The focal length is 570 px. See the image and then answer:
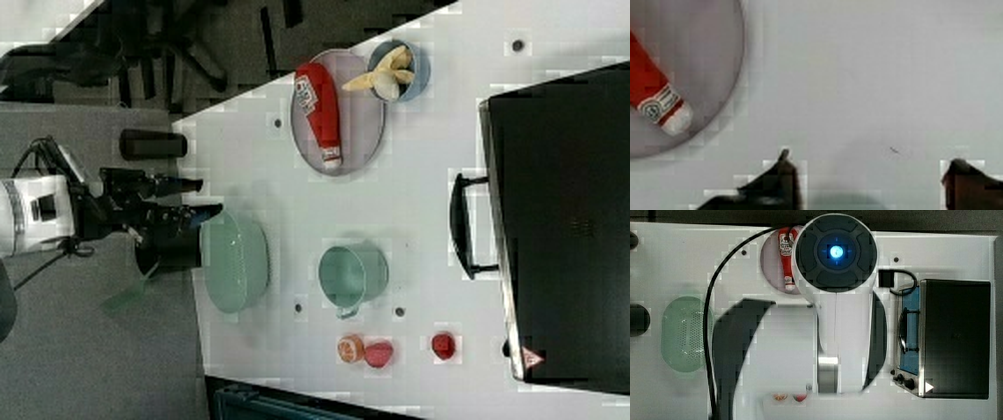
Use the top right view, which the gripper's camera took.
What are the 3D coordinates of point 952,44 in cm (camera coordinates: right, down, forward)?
(14.0, -6.2, 60.7)

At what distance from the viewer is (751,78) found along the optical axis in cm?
58.9

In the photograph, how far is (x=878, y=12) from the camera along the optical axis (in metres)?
0.599

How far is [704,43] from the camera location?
57.6cm

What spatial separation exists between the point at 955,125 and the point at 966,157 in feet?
0.112

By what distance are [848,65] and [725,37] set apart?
13.1 cm

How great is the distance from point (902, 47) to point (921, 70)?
0.031 meters

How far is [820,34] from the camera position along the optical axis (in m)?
0.594

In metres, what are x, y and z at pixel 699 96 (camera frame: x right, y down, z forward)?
(-0.119, -0.008, 0.577)

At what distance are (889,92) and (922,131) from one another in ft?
0.172

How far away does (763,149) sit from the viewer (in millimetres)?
592

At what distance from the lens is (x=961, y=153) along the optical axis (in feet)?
2.003

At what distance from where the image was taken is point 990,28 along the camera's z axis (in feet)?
2.003

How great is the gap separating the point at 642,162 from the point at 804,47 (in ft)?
0.677

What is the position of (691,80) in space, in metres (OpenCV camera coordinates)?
(-0.126, -0.025, 0.576)

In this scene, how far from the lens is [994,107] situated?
2.011 ft

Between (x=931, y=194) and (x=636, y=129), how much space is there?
0.309 m

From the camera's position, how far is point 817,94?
596mm
